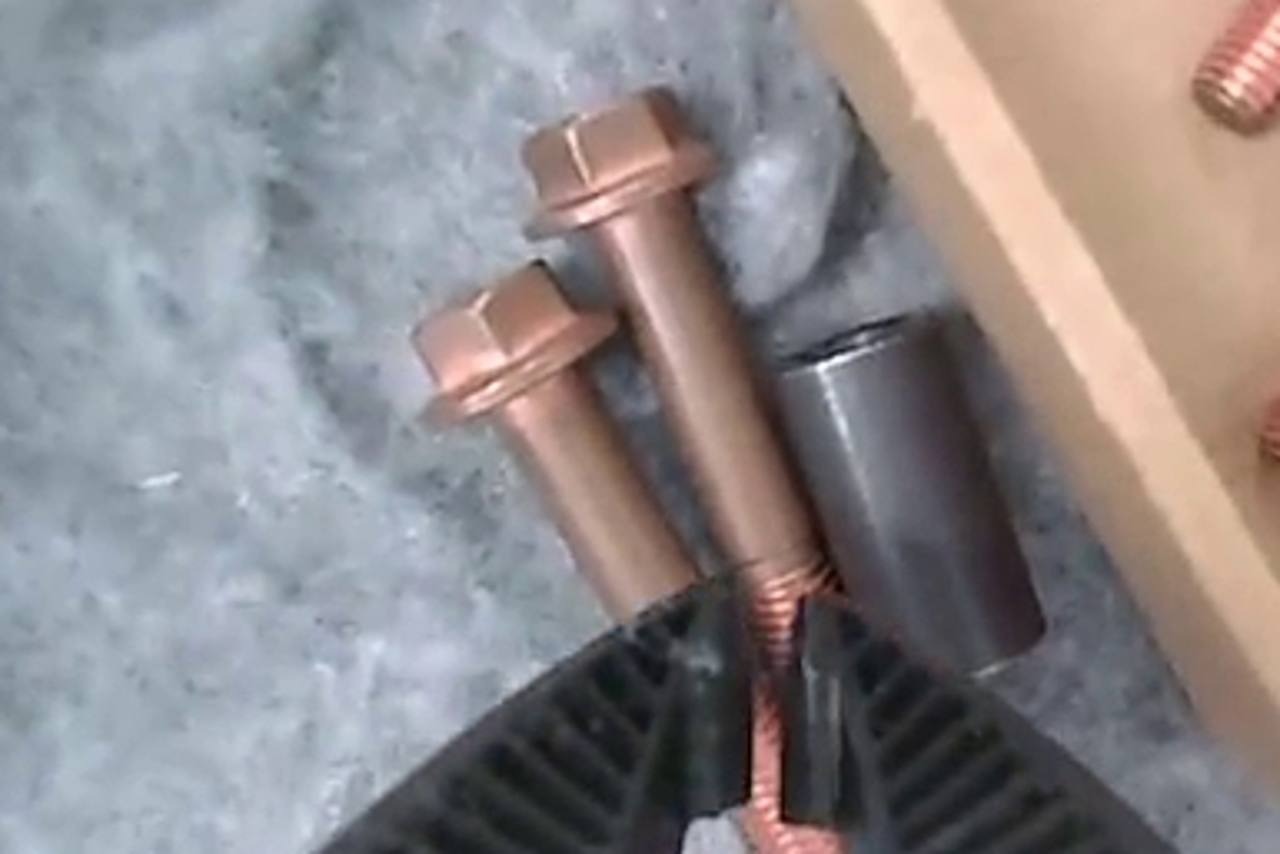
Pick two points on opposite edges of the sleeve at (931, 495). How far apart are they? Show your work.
True span ≈ 1.8 cm
Opposite edges: (827, 532), (996, 473)
Span in the image = √((996 - 827)² + (532 - 473)²) = 179 px
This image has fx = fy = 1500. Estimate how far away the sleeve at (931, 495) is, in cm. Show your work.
Depth = focal length · true span / span in the image = 1500 · 1.8 / 179 = 15.1 cm
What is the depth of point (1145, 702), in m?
0.17
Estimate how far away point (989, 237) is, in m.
0.12
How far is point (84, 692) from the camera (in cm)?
15.0
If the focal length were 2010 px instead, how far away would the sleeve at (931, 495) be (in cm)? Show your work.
Depth = focal length · true span / span in the image = 2010 · 1.8 / 179 = 20.2 cm
